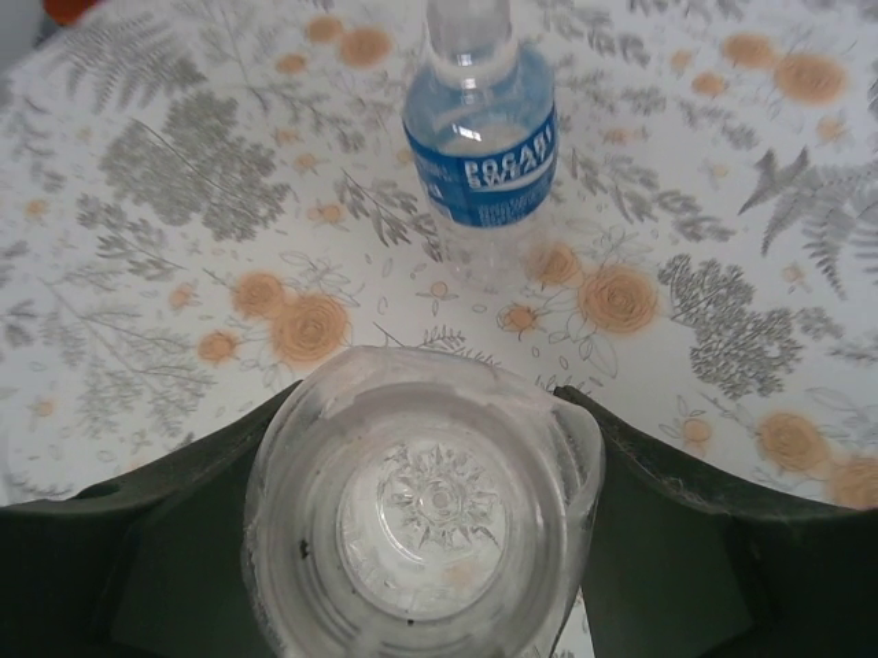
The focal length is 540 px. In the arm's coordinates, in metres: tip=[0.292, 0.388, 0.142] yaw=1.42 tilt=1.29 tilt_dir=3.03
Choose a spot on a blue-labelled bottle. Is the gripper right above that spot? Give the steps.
Blue-labelled bottle: pixel (479, 152)
Where the gripper would land: (435, 396)
Error right in the picture ~ 0.014 m
Error up in the picture ~ 0.095 m
Picture right, in the arm's axes = (cos(yaw), sin(yaw)) = (cos(1.42), sin(1.42)) = (0.150, 0.989)
Picture up, in the arm's axes = (-sin(yaw), cos(yaw)) = (-0.989, 0.150)
Move = error right * picture right + error up * picture up = 0.014 * (0.150, 0.989) + 0.095 * (-0.989, 0.150) = (-0.092, 0.028) m
Target = tip + move = (0.292, 0.388) + (-0.092, 0.028) = (0.200, 0.416) m
Distance to move = sqrt((-0.092)**2 + 0.028**2) = 0.096 m
Lined up (within 0.02 m)? 0.096 >= 0.02, so no
